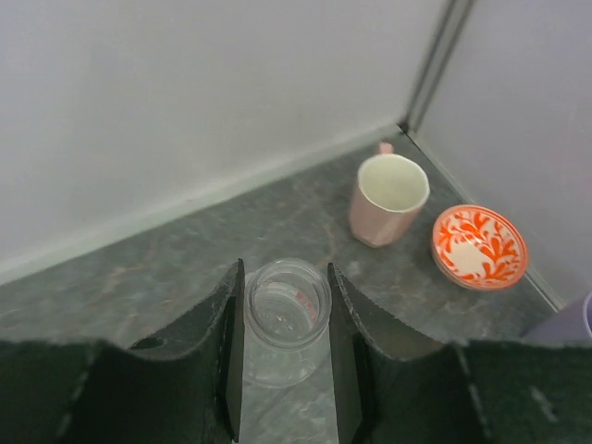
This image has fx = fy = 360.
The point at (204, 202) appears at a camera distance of 53.3 cm.
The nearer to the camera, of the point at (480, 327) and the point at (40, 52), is the point at (40, 52).
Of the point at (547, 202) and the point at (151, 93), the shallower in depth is the point at (151, 93).
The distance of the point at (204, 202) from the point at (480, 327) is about 40.7 cm.
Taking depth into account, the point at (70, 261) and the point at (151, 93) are 25.5 cm apart.
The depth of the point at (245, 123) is 47.9 cm.
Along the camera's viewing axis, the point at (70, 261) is 47.6 cm out.
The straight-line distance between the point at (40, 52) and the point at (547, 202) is 58.5 cm.
